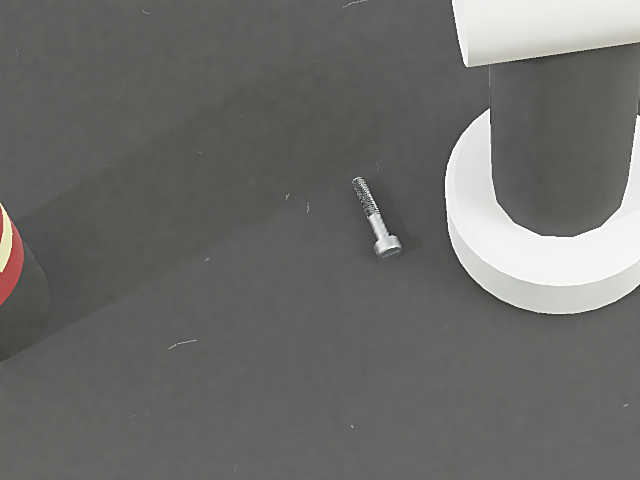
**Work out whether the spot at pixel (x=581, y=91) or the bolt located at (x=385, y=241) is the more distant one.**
The bolt located at (x=385, y=241)

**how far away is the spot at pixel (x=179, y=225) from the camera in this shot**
66 centimeters

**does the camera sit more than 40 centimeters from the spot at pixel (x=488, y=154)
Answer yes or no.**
Yes

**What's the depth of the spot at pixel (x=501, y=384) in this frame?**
60 centimeters

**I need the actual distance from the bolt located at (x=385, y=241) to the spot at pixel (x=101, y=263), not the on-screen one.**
13 centimeters

